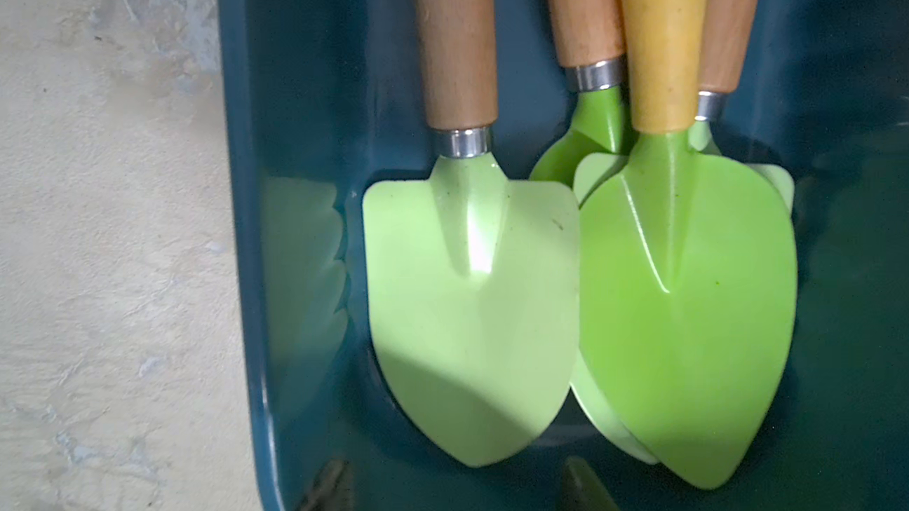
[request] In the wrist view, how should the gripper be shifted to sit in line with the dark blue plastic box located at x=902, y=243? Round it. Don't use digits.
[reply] Right by eleven centimetres, up by three centimetres
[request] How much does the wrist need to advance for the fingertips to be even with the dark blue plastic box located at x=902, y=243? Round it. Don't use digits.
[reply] Four centimetres
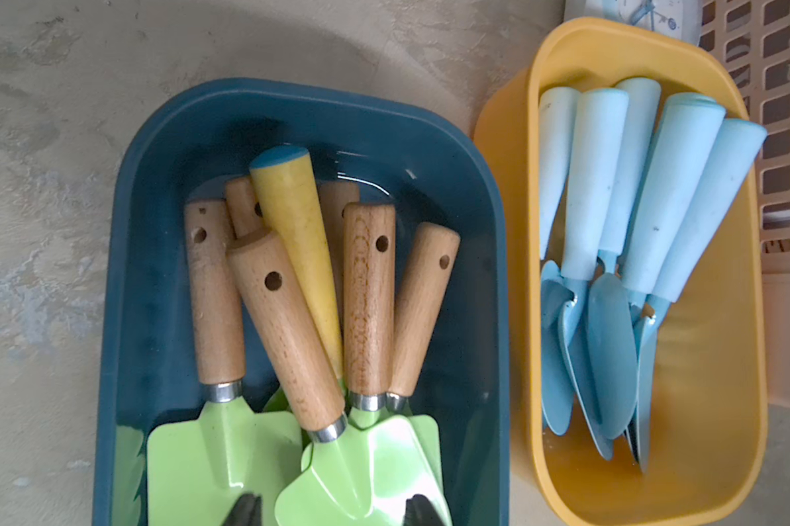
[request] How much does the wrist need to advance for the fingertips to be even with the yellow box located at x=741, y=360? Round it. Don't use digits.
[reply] Fourteen centimetres
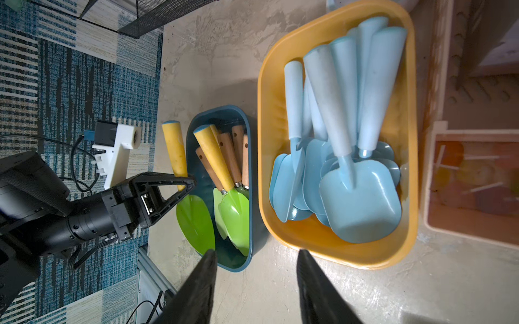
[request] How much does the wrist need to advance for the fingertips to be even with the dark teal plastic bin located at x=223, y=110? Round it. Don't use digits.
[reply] Twenty-four centimetres
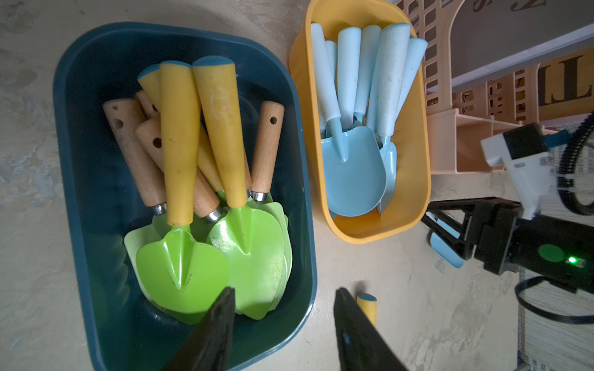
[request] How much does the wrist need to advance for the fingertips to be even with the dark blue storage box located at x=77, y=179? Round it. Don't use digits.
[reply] Five centimetres
